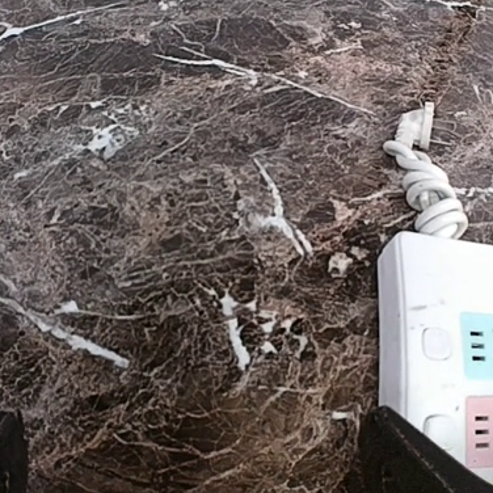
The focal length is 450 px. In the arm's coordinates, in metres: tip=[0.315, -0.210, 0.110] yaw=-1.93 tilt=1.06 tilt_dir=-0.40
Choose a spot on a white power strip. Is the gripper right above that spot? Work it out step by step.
White power strip: pixel (455, 353)
Spot straight below the gripper: (183, 465)
Offset right in the picture ≈ 0.124 m
Offset up in the picture ≈ 0.036 m
Picture right, in the arm's axes = (cos(yaw), sin(yaw)) = (cos(-1.93), sin(-1.93)) = (-0.352, -0.936)
Picture up, in the arm's axes = (-sin(yaw), cos(yaw)) = (0.936, -0.352)
Move = offset right * picture right + offset up * picture up = 0.124 * (-0.352, -0.936) + 0.036 * (0.936, -0.352) = (-0.010, -0.129) m
New position = tip + move = (0.315, -0.210) + (-0.010, -0.129) = (0.305, -0.339) m
Length of the move = sqrt((-0.010)^2 + (-0.129)^2) = 0.129 m
Lined up (within 0.02 m)? 0.129 >= 0.02, so no
